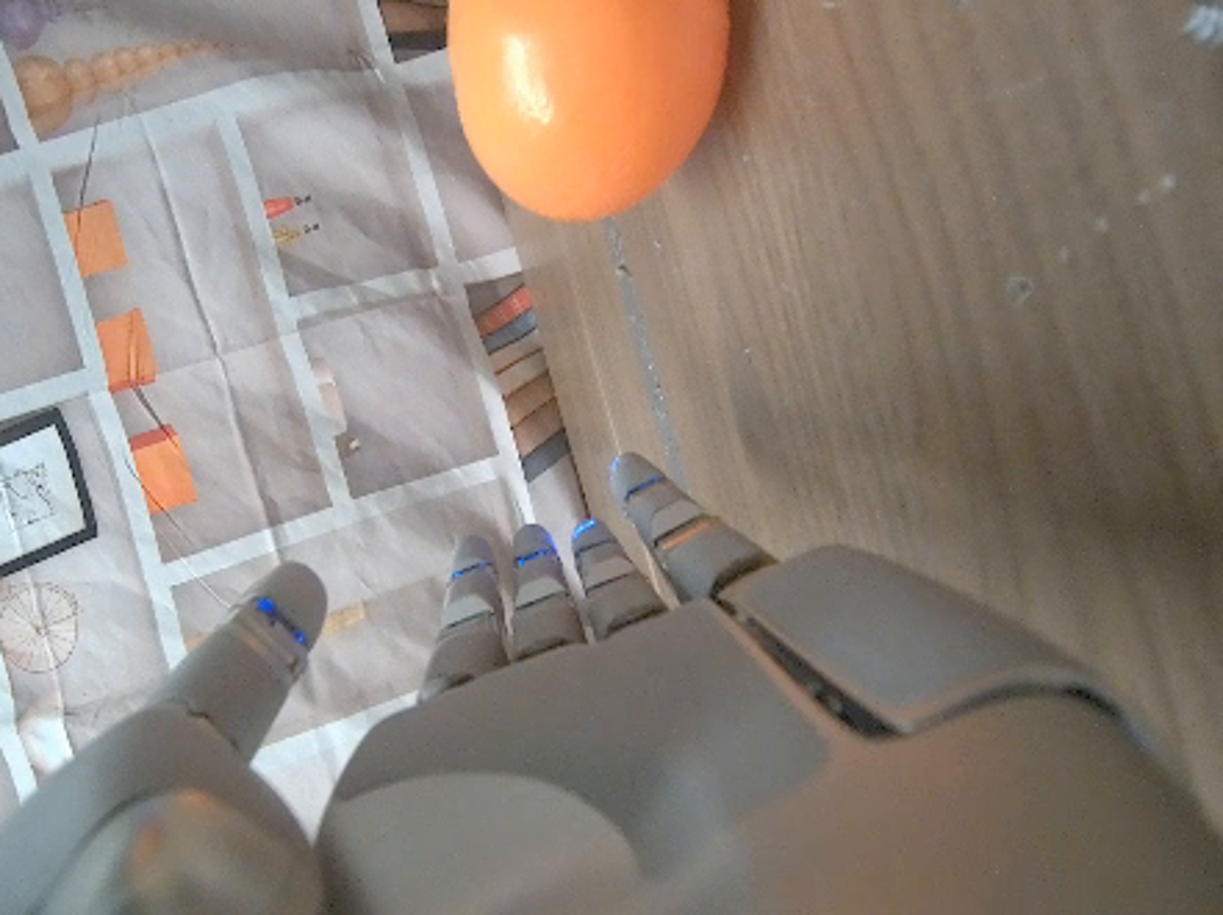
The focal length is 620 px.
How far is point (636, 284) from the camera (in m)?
0.28
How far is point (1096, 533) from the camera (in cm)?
10.3
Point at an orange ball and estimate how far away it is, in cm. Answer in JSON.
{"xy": [586, 62], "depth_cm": 13.9}
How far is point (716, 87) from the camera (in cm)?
15.6
